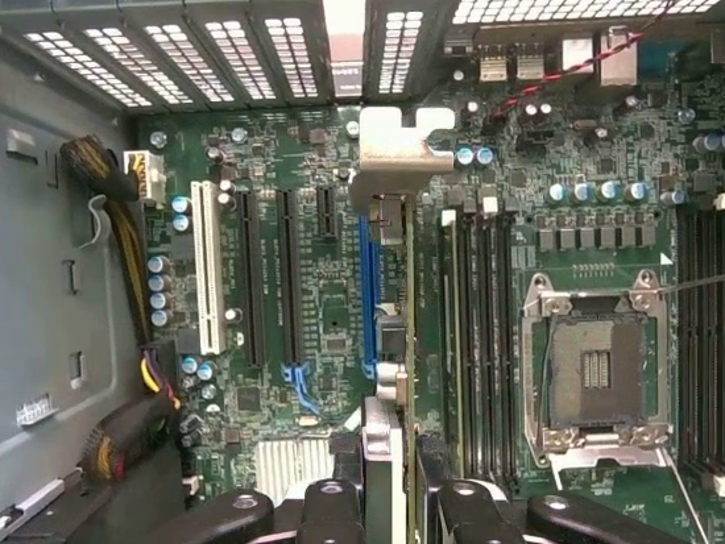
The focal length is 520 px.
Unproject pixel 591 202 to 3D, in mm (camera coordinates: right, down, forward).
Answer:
(119, -36, 270)

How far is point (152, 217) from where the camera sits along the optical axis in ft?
0.885

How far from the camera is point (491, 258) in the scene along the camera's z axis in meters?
0.268

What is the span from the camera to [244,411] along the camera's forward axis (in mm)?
272

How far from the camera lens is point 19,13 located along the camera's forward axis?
0.527ft

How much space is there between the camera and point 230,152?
10.61 inches

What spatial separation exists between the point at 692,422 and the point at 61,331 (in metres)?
0.308

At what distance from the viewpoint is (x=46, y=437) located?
0.617 feet

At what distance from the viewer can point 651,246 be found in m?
0.271

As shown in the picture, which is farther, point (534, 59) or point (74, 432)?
point (534, 59)

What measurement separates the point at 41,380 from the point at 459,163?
21.1 centimetres

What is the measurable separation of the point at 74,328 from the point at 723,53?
31.7 cm

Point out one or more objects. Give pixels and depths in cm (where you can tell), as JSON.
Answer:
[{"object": "gpu", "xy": [392, 351]}, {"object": "motherboard", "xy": [294, 299], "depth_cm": 26.2}, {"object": "CPU socket", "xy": [595, 365], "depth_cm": 27.2}]

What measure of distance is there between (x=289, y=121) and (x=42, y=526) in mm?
204

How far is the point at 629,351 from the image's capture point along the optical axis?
0.270 metres

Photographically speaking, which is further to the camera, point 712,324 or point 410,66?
point 712,324

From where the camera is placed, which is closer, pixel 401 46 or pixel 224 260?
pixel 401 46

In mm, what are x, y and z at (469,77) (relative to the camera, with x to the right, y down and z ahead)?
(54, -98, 265)
